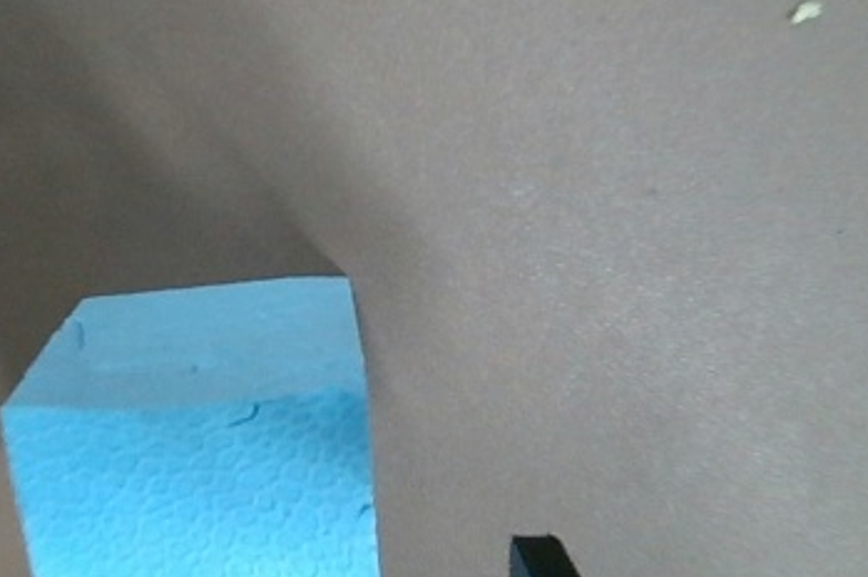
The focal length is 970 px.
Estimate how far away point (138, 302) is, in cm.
21.0
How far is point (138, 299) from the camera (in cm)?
21.1
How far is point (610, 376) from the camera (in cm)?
21.8
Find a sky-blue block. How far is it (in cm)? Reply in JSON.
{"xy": [185, 431], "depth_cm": 15.3}
